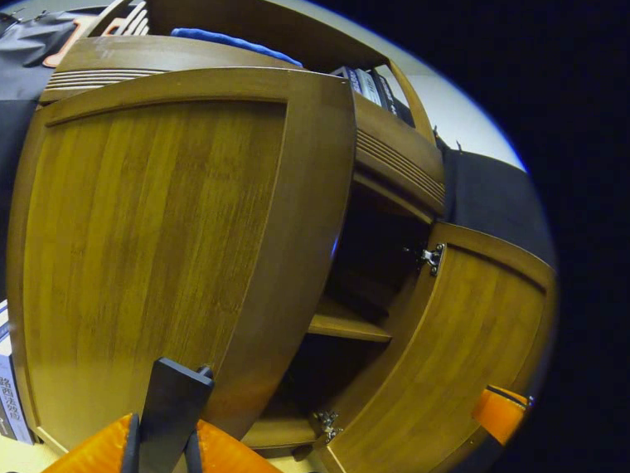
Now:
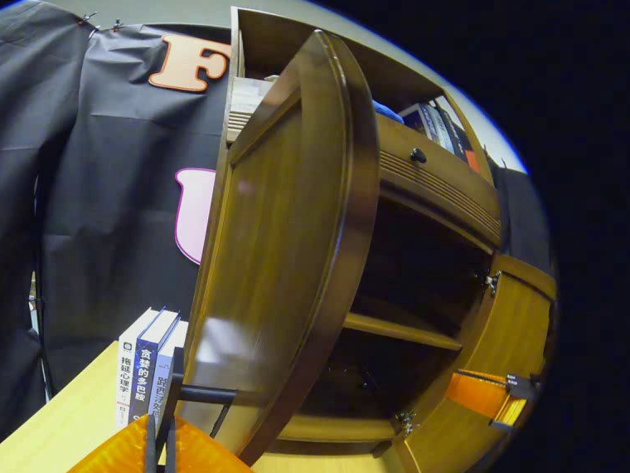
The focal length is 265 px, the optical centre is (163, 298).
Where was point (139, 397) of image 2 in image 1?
out of view
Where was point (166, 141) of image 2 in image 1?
hidden
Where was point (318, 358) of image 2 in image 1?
on the gripper
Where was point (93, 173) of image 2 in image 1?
out of view
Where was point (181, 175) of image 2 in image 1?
hidden
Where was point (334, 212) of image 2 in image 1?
on the gripper
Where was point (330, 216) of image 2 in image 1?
on the gripper
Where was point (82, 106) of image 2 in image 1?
out of view
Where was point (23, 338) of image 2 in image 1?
out of view
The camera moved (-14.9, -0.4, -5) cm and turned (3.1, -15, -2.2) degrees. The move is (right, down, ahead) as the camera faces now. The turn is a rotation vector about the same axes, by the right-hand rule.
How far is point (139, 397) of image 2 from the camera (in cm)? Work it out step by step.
Same point in image 1: out of view, so can't triangulate
Depth ≈ 44.4 cm
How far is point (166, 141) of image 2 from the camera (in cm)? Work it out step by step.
Same point in image 1: hidden, so can't triangulate
Depth ≈ 58.2 cm
